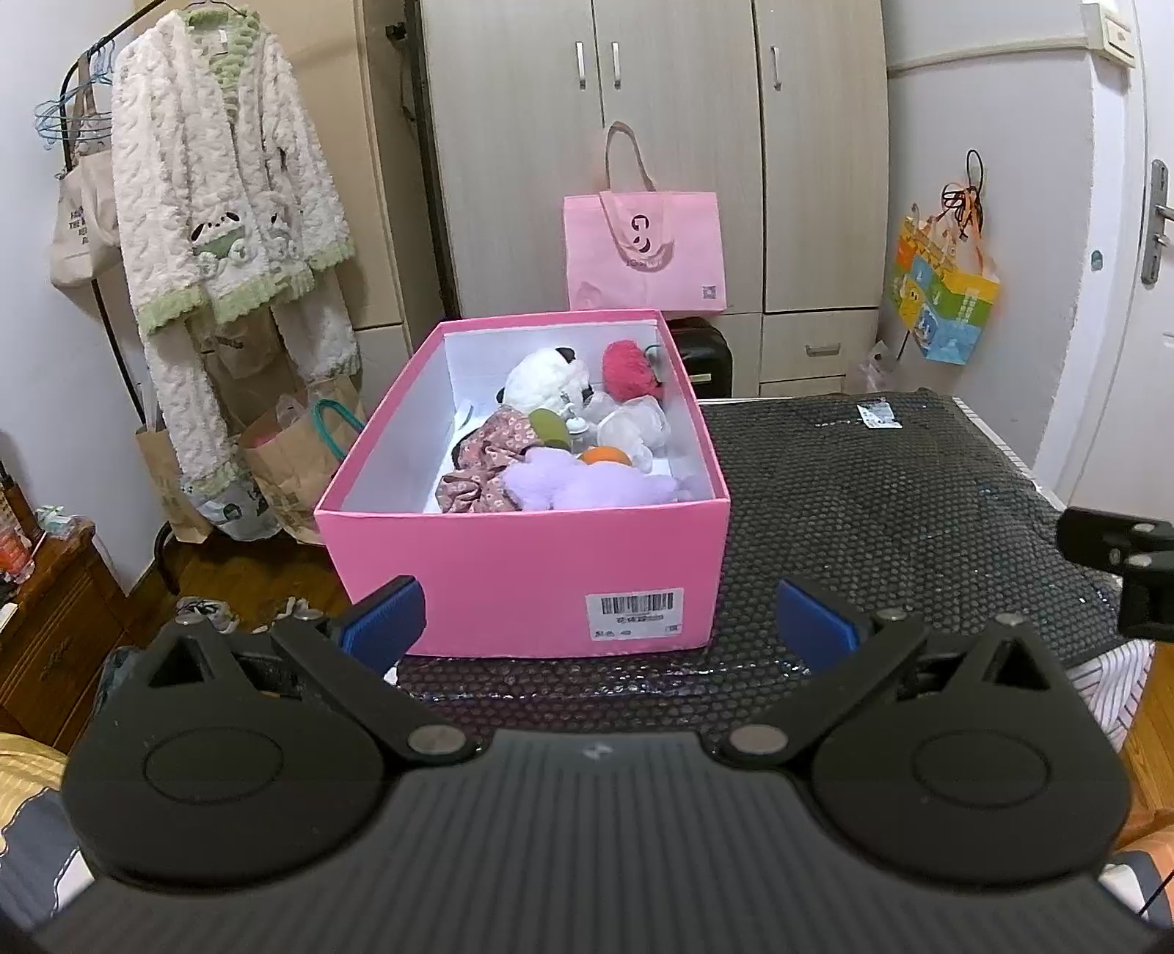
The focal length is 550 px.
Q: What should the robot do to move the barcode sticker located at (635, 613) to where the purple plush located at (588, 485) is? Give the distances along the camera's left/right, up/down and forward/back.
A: Left 26 millimetres, up 64 millimetres and forward 71 millimetres
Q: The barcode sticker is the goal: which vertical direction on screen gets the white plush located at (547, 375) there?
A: Down
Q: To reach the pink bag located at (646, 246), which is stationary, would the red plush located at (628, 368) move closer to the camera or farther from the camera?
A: Farther
